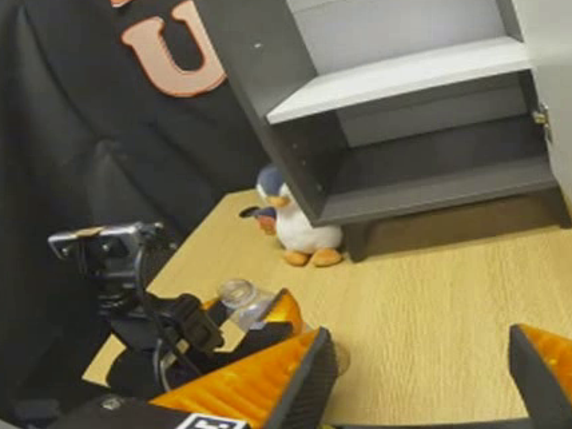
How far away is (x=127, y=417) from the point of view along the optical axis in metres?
0.089

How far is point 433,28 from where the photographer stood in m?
0.784

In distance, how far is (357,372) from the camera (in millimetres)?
533

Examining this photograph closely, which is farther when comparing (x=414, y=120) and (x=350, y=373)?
(x=414, y=120)

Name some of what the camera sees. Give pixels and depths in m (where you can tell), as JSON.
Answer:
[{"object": "cabinet", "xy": [384, 28], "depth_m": 0.808}, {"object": "bottle", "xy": [243, 302]}]

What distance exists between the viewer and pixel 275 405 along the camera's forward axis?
0.357 feet

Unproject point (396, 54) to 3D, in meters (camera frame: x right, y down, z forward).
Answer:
(0.224, -0.392, 0.835)

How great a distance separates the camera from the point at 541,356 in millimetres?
111

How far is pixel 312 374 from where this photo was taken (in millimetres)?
132

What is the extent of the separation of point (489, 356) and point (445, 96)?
0.671 metres

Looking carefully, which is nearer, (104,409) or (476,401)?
(104,409)

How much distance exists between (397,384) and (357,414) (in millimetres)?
68

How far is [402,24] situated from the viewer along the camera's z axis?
2.608 feet

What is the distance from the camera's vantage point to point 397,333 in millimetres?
560

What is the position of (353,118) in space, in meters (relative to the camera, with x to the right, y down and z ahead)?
(0.147, -0.244, 0.927)

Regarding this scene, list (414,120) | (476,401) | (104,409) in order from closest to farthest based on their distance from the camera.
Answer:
(104,409) → (476,401) → (414,120)

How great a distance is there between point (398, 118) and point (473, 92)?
18.7 centimetres

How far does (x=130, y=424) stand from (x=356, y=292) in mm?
613
